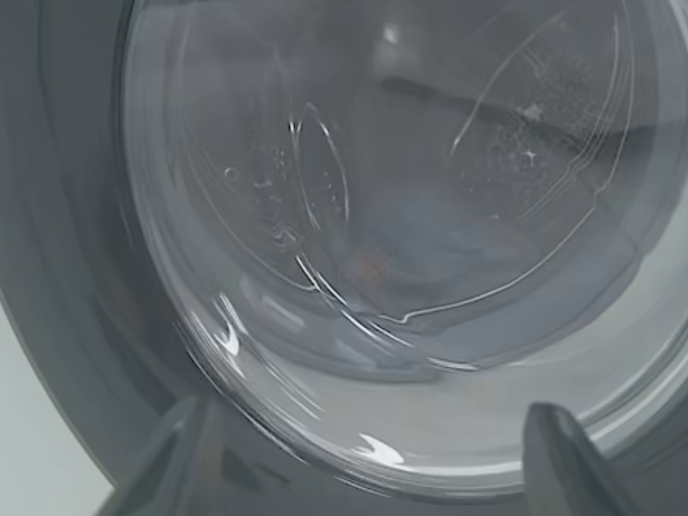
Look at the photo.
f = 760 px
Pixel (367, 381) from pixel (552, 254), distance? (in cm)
Approximately 13.8 cm

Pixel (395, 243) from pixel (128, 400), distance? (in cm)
Approximately 18.0 cm

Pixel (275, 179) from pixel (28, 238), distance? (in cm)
Approximately 13.4 cm

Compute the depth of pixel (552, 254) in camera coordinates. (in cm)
Approximately 45.6 cm

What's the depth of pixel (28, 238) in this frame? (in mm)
Approximately 395 mm

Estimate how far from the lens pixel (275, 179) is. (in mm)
Approximately 444 mm

